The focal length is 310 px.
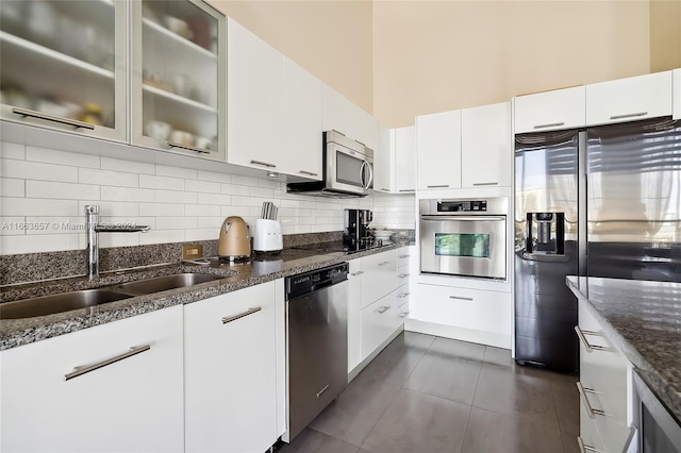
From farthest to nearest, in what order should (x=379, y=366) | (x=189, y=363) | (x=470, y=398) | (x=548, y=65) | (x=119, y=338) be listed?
(x=548, y=65), (x=379, y=366), (x=470, y=398), (x=189, y=363), (x=119, y=338)

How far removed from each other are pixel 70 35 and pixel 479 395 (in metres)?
2.76

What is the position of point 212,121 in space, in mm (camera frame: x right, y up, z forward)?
(-649, 531, 1551)

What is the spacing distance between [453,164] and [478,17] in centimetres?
185

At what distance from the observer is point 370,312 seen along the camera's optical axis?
2.38m

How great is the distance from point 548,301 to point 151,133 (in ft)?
9.34

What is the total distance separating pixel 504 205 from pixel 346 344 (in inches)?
72.9

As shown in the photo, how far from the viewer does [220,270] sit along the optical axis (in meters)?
1.49

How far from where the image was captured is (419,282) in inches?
121

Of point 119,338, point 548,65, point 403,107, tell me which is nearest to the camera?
point 119,338

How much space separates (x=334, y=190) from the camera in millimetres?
2561

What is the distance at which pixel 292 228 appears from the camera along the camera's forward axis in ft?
8.64

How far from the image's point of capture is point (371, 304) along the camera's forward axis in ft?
7.85

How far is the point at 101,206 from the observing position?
4.66 ft

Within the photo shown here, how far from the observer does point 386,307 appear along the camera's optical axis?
2.65 meters

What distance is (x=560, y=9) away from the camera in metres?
3.05

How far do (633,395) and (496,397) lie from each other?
5.07 ft

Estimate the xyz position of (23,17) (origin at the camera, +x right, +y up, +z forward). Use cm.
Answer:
(-100, 66, 96)

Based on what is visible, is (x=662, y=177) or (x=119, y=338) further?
(x=662, y=177)

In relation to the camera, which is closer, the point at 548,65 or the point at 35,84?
the point at 35,84

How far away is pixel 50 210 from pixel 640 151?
3.43m

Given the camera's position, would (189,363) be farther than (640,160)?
No

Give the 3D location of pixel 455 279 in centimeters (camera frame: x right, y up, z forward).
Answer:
(110, -50, 291)
